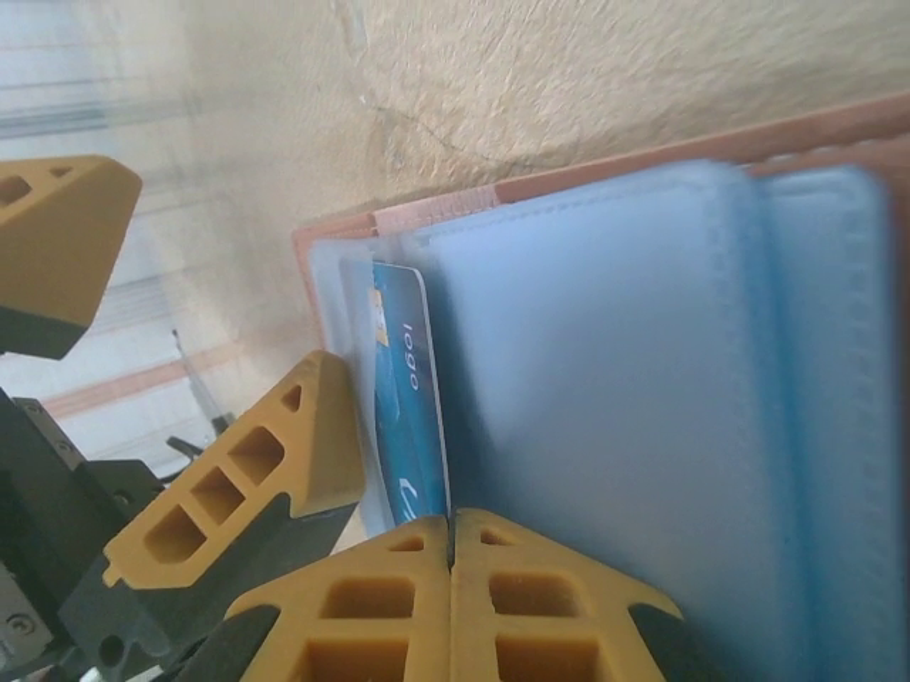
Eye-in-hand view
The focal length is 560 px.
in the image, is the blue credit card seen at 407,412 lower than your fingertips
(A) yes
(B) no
B
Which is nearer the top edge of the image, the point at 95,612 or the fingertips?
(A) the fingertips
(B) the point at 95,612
A
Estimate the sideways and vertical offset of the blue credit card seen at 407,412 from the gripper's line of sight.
0.4 in left / 0.5 in up.
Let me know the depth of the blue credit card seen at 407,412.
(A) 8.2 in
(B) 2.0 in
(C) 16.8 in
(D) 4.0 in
D
